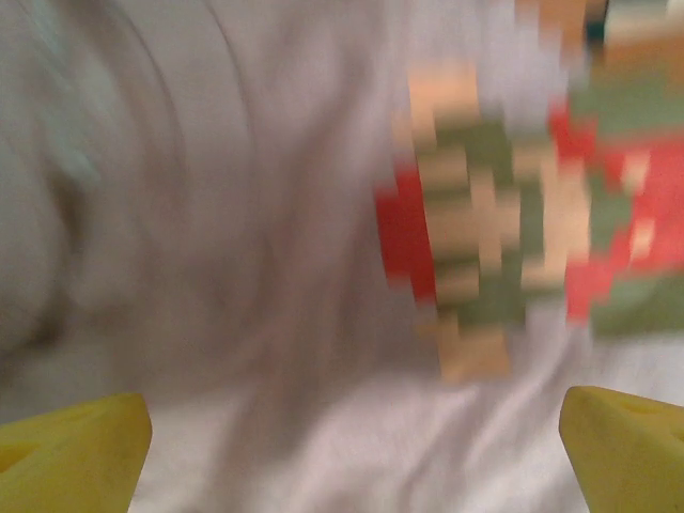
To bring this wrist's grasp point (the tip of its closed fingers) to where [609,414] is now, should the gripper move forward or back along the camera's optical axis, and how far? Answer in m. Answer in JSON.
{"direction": "back", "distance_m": 0.017}

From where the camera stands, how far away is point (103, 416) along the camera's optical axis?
0.258ft

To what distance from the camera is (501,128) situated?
0.130 m

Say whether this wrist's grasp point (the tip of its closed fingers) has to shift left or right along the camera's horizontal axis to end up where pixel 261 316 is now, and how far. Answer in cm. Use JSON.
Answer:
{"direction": "left", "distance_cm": 2.9}

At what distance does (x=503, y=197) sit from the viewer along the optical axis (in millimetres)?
131

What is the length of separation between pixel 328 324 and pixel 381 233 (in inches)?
1.31

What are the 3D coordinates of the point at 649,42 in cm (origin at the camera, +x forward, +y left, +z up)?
(12.9, -9.5, 6.7)

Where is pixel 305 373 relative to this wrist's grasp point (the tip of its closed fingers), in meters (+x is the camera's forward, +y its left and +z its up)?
(0.039, 0.015, -0.003)

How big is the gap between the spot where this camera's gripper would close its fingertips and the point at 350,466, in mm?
52

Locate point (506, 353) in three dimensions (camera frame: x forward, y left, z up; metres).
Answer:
(0.133, -0.051, -0.031)

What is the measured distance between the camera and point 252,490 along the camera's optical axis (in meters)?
0.134

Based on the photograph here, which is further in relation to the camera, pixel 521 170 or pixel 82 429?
pixel 521 170

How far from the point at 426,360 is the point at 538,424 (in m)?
0.042

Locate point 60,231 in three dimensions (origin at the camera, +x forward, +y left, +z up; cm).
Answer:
(13.1, 9.1, 0.8)

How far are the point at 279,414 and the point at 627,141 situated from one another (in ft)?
0.461

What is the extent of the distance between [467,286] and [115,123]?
123 millimetres

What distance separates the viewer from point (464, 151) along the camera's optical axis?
13.1 cm

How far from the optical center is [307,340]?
13.3 cm

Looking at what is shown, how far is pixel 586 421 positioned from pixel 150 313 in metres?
0.122

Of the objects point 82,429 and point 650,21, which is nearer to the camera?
point 82,429

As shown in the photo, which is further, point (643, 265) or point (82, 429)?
point (643, 265)

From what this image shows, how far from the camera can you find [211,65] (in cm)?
13.0

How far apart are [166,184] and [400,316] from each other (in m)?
0.085

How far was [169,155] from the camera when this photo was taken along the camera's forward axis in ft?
0.429

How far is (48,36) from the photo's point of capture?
13.0 centimetres
